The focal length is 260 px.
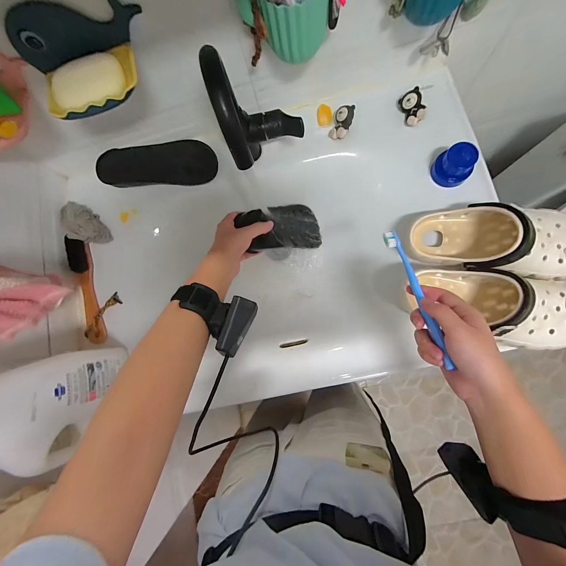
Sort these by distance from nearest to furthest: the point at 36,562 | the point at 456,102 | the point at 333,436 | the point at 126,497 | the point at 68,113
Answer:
the point at 36,562 < the point at 126,497 < the point at 68,113 < the point at 333,436 < the point at 456,102

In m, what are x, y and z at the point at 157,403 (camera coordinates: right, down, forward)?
(-0.107, 0.103, 0.223)

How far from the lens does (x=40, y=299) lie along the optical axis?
40.4 cm

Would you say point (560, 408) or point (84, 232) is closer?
point (84, 232)

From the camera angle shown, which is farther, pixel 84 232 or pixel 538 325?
pixel 84 232

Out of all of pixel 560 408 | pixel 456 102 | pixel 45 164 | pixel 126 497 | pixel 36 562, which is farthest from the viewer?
pixel 560 408

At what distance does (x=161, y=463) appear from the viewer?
0.220m

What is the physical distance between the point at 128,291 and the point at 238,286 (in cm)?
22.3

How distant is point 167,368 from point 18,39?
42.2 centimetres

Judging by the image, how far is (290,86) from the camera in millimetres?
466

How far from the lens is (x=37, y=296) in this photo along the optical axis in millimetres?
401

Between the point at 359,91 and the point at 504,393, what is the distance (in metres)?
0.540

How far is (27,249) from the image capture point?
1.491ft

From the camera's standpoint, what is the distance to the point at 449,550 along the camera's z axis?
3.557 feet

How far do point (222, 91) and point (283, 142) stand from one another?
25.1 cm

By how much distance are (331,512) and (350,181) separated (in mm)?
525

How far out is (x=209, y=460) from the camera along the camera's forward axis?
2.531 ft

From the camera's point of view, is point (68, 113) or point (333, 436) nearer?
point (68, 113)

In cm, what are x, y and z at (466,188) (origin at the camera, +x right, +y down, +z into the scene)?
(31.4, -16.1, 44.6)

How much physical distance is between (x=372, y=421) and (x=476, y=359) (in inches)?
11.64

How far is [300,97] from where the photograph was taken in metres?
0.487

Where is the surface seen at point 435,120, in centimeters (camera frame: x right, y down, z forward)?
(26.8, -28.6, 45.9)

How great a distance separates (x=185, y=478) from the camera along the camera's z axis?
713 millimetres
